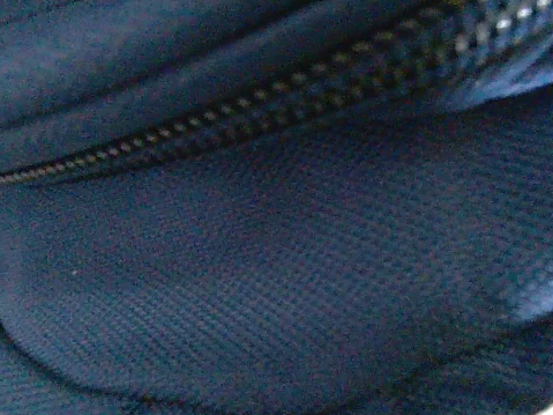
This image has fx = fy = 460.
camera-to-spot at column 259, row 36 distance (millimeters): 58
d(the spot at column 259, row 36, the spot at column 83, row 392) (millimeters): 55
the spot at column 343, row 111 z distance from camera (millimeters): 61
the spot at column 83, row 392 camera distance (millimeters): 65
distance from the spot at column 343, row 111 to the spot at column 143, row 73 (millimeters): 27
